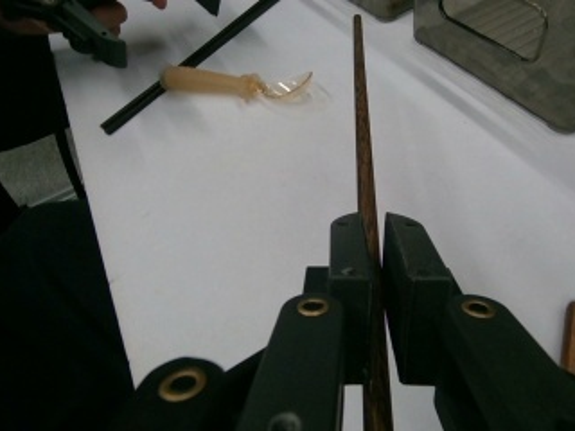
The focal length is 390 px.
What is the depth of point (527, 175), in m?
0.21
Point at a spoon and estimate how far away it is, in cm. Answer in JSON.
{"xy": [182, 78], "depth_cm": 30.0}
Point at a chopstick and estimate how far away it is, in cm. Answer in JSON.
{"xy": [115, 121], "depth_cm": 30.0}
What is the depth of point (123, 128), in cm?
29.8
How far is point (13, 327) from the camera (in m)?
0.28
